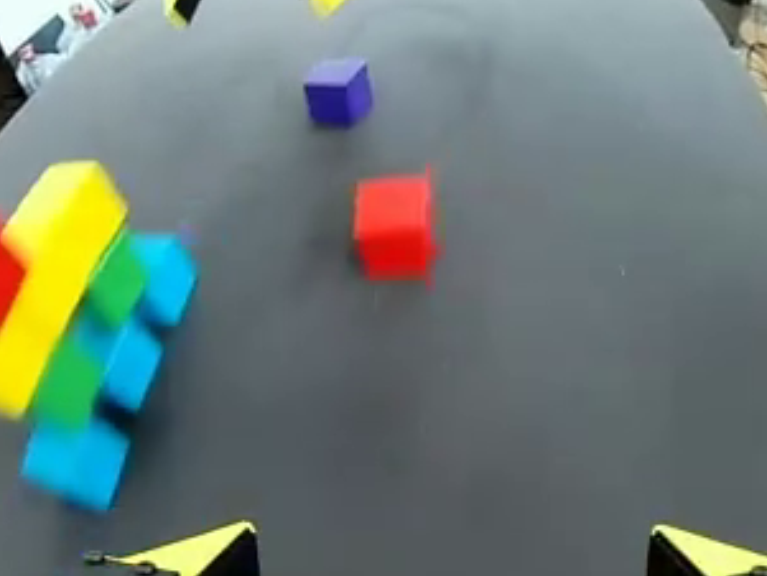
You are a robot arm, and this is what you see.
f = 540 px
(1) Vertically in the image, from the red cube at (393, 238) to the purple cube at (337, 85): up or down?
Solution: Up
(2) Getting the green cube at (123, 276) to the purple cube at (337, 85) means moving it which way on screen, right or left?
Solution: Right
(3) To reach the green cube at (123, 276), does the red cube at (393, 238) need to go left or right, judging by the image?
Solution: Left
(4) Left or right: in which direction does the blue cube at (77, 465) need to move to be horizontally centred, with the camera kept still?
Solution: Right
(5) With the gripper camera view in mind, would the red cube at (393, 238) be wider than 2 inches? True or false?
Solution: False
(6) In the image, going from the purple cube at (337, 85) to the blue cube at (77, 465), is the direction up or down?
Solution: Down
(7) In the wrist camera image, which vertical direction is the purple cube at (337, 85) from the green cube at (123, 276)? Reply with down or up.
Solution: Up
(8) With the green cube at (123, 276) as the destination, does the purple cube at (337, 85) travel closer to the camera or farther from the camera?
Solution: Closer
